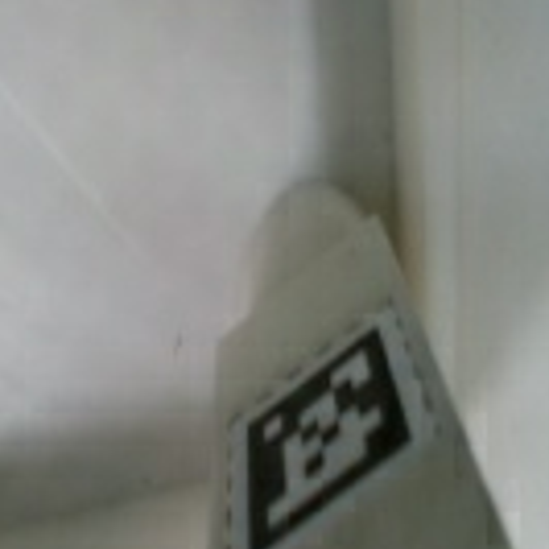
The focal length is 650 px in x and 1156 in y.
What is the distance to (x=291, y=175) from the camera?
142 mm

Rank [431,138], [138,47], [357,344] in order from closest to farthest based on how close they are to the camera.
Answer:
[357,344] → [431,138] → [138,47]

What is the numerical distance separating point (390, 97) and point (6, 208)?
0.082 m

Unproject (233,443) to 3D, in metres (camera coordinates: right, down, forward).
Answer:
(-0.006, 0.014, 0.093)

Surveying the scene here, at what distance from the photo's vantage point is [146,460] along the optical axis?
0.488ft

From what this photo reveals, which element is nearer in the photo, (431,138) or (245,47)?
(431,138)

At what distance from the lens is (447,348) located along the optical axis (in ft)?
0.398

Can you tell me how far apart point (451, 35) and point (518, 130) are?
0.015 m

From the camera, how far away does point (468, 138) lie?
114 mm

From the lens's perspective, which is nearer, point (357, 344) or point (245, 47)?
point (357, 344)

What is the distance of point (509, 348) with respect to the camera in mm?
120

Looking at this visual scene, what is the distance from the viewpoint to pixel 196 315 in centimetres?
14.5

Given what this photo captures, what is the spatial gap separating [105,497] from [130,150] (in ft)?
0.150

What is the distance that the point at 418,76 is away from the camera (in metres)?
0.115

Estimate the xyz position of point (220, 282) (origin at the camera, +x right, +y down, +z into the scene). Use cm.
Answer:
(-1.2, 0.1, 14.4)

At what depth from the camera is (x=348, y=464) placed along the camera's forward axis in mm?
78

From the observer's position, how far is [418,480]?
0.231 ft

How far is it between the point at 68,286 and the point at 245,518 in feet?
0.249

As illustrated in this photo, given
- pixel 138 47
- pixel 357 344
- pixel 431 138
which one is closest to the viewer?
pixel 357 344

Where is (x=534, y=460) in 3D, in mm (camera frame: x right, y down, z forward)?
(50, 20, 124)

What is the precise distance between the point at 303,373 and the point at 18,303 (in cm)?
7.5

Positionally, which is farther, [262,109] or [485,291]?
[262,109]
